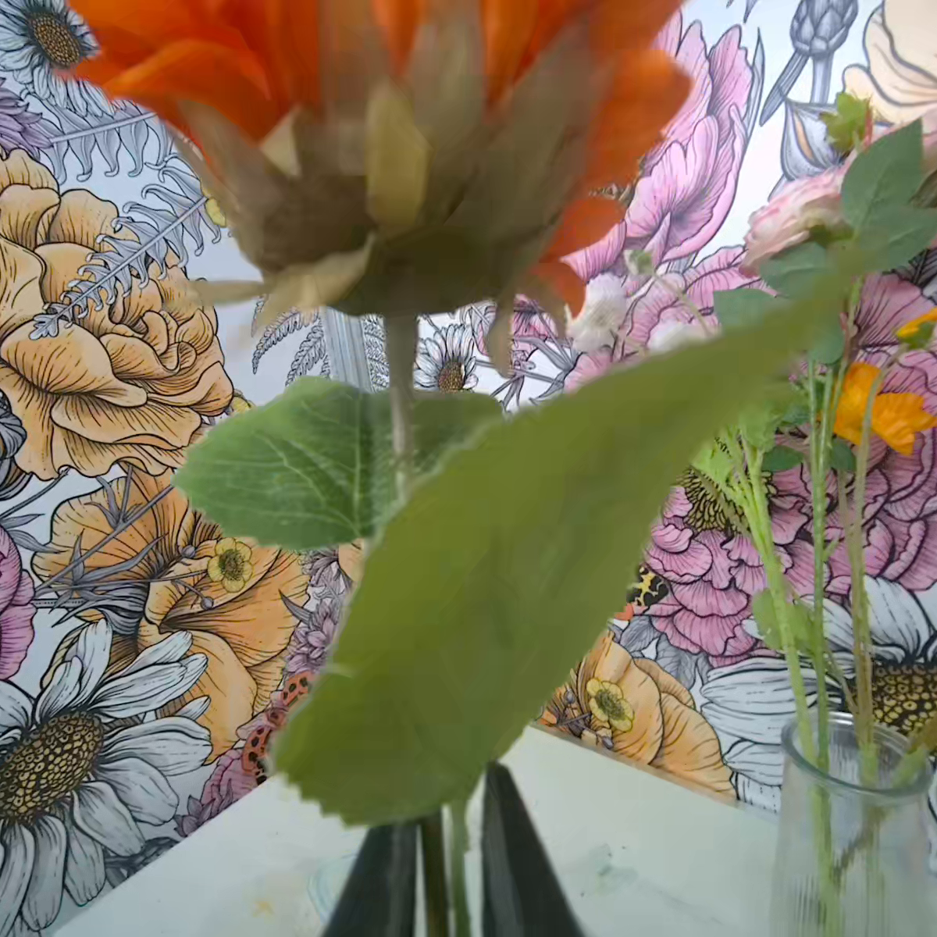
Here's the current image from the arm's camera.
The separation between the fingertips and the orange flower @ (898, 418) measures 37cm.
